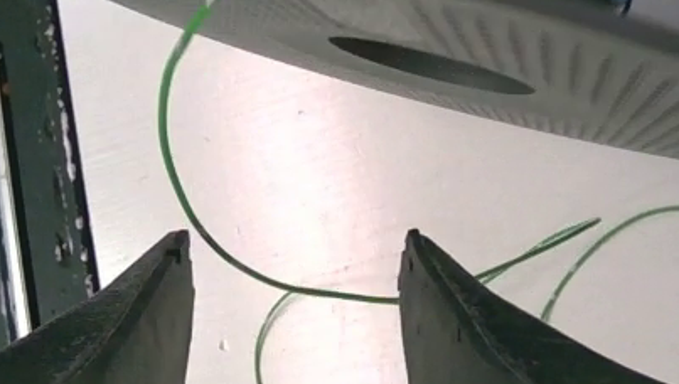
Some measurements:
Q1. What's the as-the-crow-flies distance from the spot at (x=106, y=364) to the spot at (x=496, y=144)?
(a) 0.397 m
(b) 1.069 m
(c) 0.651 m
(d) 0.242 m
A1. (d) 0.242 m

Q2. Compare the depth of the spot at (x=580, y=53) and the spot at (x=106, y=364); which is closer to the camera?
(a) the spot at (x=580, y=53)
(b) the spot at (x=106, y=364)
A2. (b) the spot at (x=106, y=364)

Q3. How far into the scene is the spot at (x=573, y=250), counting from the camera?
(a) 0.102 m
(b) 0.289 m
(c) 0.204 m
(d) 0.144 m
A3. (b) 0.289 m

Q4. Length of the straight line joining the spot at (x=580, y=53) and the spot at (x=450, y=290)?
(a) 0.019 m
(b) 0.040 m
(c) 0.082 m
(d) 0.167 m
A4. (b) 0.040 m

